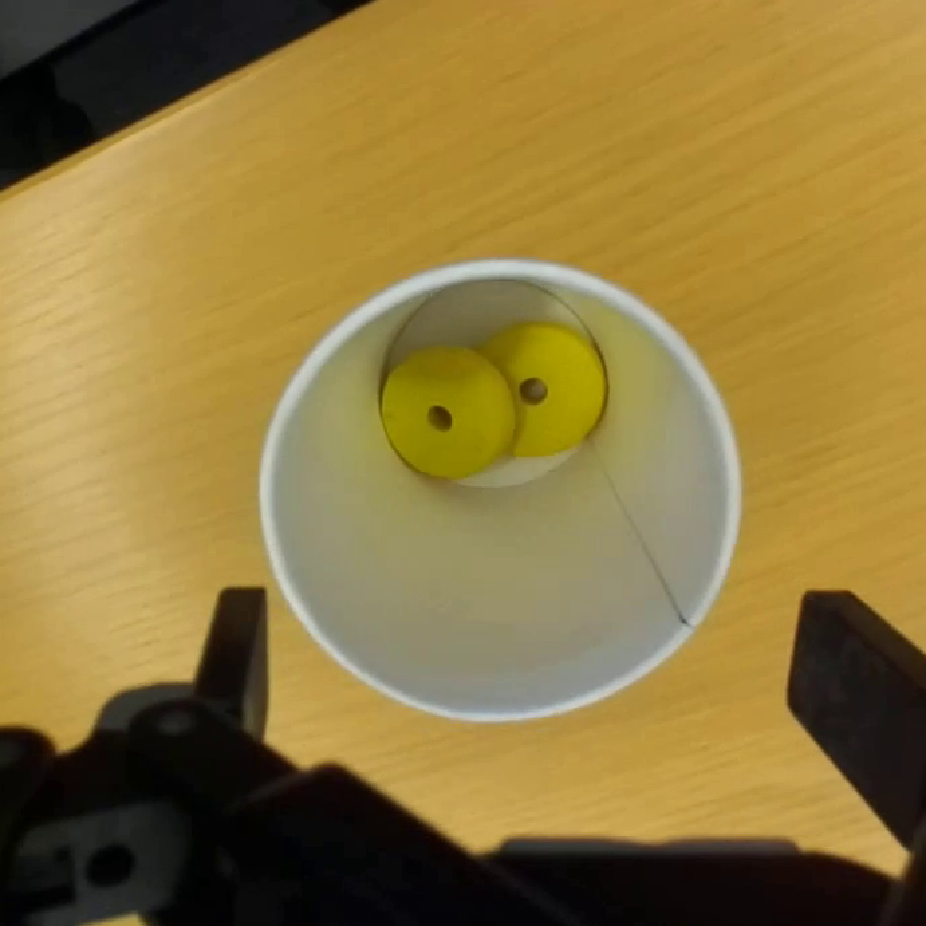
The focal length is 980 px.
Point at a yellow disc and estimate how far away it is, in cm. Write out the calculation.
Position in the image: (448, 417)
Endpoints: (436, 347), (458, 477)
Size in the image = sqrt((458 - 436)^2 + (477 - 347)^2) = 132 px
True size: about 3.7 cm
Depth = focal length * true size / size in the image = 980 * 3.7 / 132 = 27.5 cm
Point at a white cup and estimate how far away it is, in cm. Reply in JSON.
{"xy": [508, 587], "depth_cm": 23.8}
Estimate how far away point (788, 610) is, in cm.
29.3
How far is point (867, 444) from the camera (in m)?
0.273
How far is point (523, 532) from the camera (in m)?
0.262
